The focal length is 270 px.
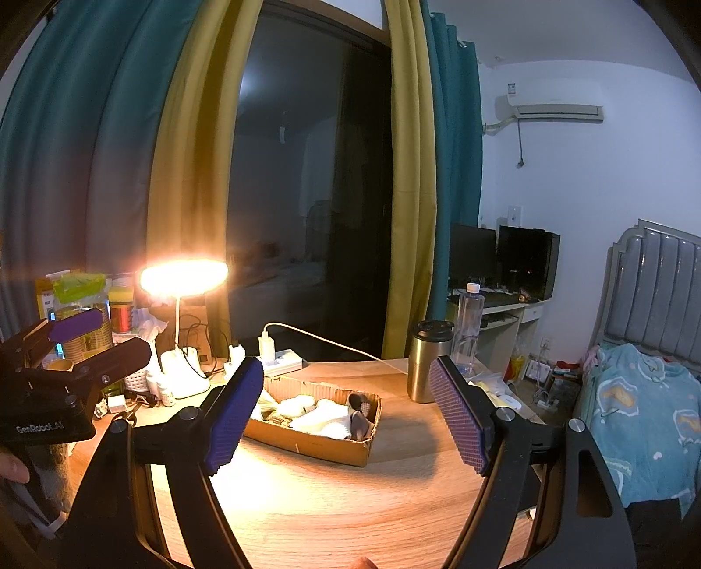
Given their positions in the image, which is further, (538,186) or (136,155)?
(538,186)

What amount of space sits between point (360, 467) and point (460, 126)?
5.755 feet

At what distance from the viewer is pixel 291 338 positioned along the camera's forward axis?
3.328 ft

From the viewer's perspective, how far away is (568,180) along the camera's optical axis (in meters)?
1.350

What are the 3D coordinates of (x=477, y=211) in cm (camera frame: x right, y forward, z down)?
(82.6, 151.8, -47.3)

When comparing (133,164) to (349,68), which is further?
(349,68)

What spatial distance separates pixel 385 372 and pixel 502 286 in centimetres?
140.1

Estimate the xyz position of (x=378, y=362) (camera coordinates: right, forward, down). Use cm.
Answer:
(8.6, 69.7, 20.5)

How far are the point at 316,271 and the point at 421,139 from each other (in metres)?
0.706

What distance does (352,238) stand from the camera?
1.100 meters

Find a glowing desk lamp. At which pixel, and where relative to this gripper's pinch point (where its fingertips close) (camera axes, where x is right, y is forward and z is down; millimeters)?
(184, 276), offset (-264, 253, -52)

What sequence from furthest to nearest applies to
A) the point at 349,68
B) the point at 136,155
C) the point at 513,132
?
the point at 513,132, the point at 349,68, the point at 136,155

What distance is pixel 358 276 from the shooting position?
113.8cm

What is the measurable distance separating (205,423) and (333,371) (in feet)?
1.955

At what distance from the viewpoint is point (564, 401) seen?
129.5 cm

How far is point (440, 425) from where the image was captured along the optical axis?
44.1 cm

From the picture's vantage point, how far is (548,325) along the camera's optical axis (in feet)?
5.234

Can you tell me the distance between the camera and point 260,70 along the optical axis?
0.826 metres
